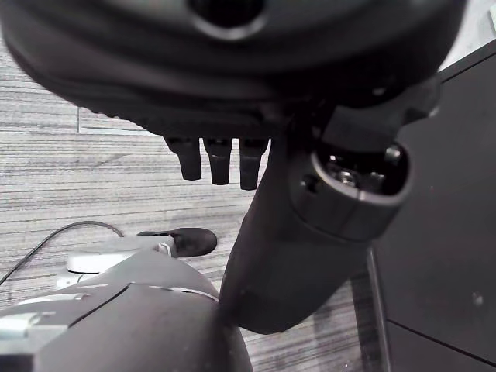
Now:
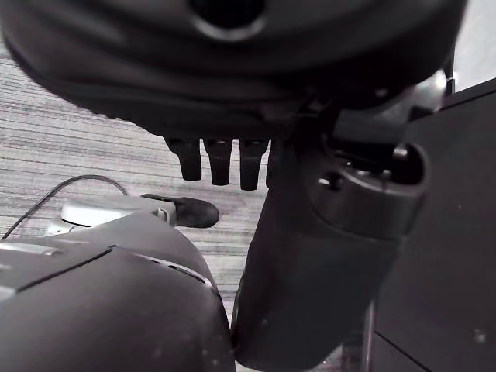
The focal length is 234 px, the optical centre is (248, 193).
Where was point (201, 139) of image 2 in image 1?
on the gripper
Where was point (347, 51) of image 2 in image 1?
on the gripper
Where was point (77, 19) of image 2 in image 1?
on the gripper
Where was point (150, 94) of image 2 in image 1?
on the gripper
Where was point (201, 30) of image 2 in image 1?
on the gripper
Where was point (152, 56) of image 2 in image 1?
on the gripper
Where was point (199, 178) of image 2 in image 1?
on the gripper
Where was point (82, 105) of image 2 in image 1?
on the gripper
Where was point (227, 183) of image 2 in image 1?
on the gripper
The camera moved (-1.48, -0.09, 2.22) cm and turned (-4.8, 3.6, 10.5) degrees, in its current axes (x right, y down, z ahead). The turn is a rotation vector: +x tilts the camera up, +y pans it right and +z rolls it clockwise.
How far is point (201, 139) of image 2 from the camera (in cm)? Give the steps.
Same point in image 1: it moves with the camera, so can't triangulate
Depth by eye ≈ 6.0 cm
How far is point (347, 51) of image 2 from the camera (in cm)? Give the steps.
Same point in image 1: it moves with the camera, so can't triangulate
Depth by eye ≈ 4.6 cm
